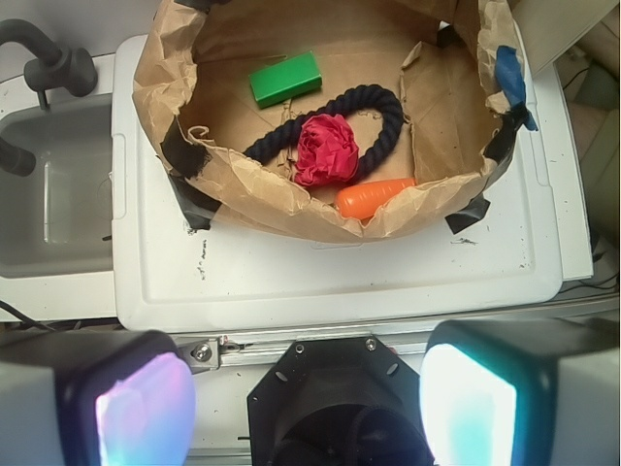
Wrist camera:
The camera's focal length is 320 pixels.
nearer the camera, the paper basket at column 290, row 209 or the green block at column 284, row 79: paper basket
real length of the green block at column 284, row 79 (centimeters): 6.2
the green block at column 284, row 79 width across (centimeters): 3.3
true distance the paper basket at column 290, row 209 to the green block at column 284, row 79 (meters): 0.176
